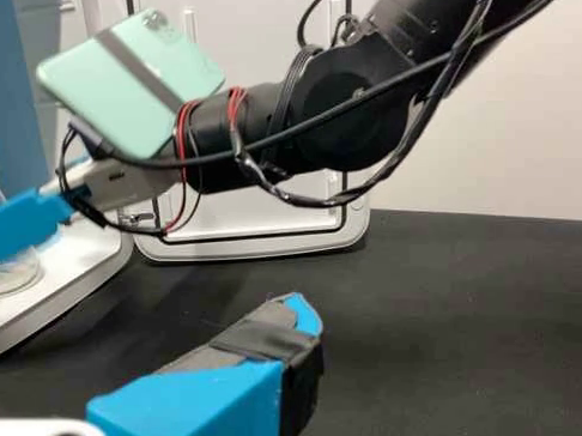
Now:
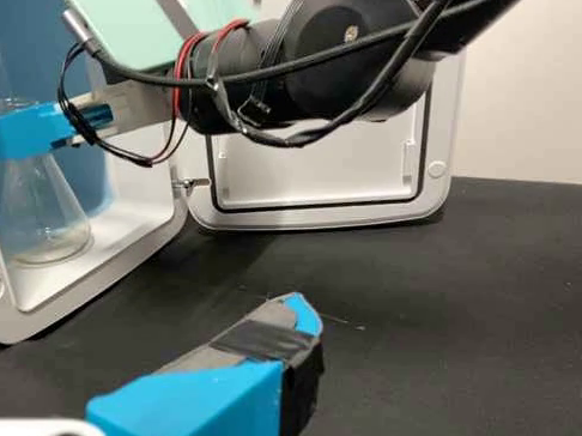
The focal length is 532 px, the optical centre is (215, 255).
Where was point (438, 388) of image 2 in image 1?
[357, 392]
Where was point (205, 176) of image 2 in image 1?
[149, 211]
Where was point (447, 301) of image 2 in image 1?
[366, 318]
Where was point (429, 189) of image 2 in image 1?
[352, 220]
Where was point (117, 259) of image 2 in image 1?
[66, 290]
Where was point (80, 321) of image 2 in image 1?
[30, 350]
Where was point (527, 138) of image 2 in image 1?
[436, 175]
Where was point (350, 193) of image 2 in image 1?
[283, 225]
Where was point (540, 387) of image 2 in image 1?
[442, 387]
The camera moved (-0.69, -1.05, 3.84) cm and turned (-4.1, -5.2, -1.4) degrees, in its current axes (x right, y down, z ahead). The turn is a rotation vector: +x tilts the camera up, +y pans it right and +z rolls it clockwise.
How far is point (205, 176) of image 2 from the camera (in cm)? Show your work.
In image 1: (149, 211)
Lens distortion: small
With the camera's turn undone = (149, 211) rotated by (4.1, 5.2, 1.4) degrees = (199, 172)
Parallax in x = 199 − 205 = -6 px, too small to triangulate
Estimated depth ≈ 55.4 cm
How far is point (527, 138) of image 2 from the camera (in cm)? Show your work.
In image 1: (436, 175)
Lens distortion: too large to triangulate
Estimated depth ≈ 62.1 cm
